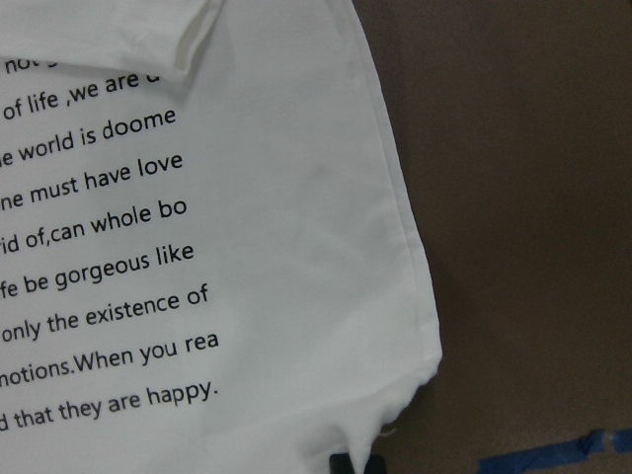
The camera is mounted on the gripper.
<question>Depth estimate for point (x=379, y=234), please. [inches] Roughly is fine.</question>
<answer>8 in</answer>
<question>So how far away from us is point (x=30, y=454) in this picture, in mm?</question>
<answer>229 mm</answer>
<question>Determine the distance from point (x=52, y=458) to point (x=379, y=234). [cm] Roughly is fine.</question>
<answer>20 cm</answer>
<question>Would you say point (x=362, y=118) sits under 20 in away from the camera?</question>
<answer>yes</answer>
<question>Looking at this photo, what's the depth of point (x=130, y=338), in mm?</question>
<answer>224 mm</answer>
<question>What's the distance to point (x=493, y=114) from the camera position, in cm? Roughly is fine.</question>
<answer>21 cm</answer>
